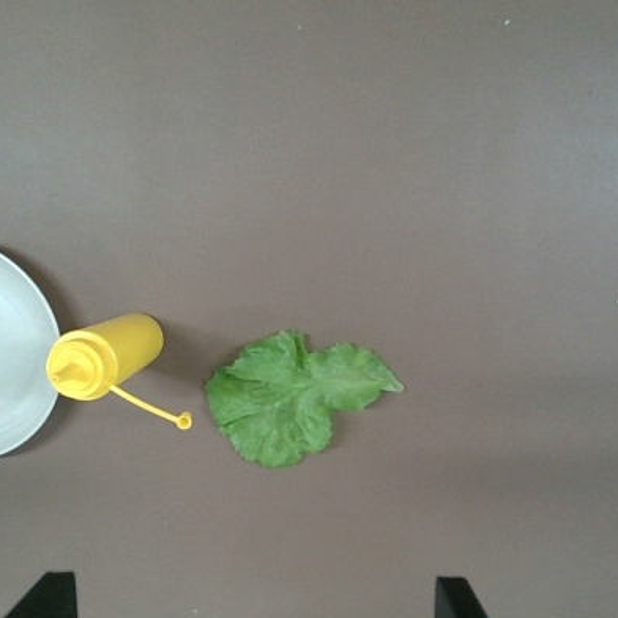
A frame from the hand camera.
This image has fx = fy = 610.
Prompt: If a pointer moved straight across the picture from right to left, would it pass the yellow squeeze bottle seen at [93, 358] before the green lettuce leaf?
[1] no
[2] yes
Response: 1

Prompt: If this picture were projected onto a screen, which side would the yellow squeeze bottle seen at [93, 358] be on for the audience in front: left or right?
[1] left
[2] right
Response: 1

